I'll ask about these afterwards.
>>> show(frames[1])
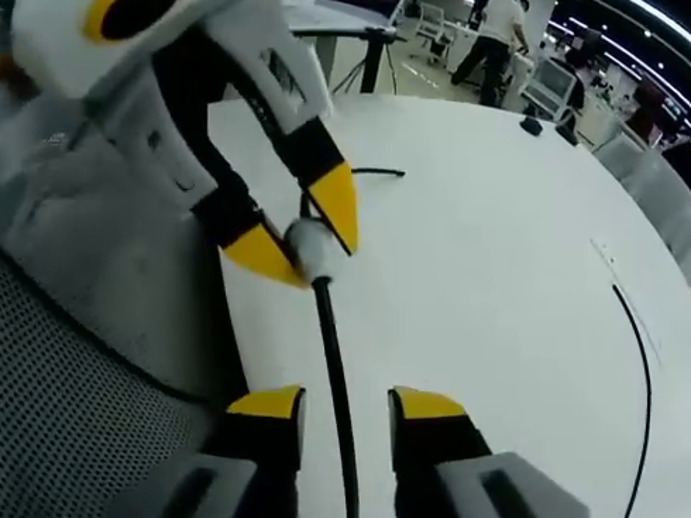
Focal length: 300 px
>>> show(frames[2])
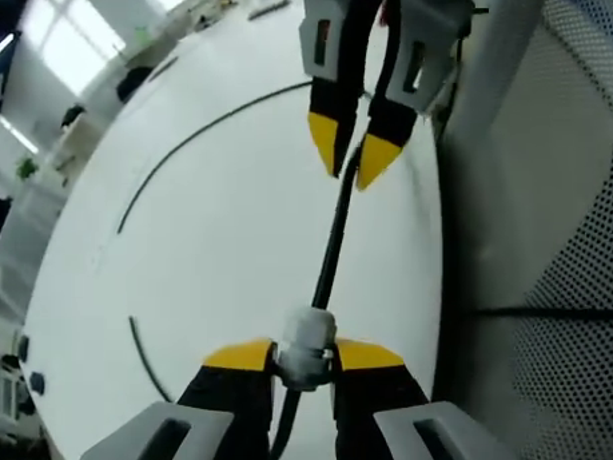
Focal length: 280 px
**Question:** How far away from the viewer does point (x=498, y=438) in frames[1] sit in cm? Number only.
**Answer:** 19.6

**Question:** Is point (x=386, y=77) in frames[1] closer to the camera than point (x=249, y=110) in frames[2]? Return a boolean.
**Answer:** false

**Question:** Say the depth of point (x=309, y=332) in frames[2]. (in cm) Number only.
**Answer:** 10.4

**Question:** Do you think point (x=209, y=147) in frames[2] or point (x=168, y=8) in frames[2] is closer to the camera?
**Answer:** point (x=209, y=147) in frames[2]

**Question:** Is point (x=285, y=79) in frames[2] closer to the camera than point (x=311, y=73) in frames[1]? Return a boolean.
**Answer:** false

